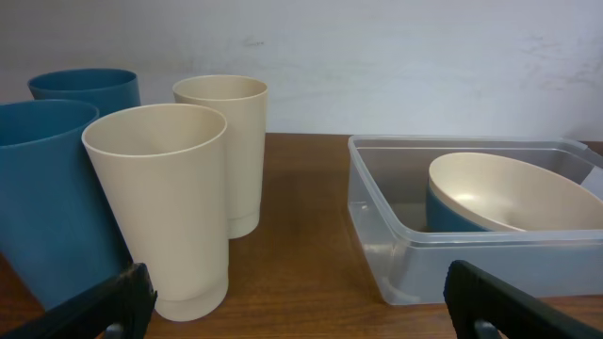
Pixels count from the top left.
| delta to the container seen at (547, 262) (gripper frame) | 21cm right, 11cm down and 13cm forward |
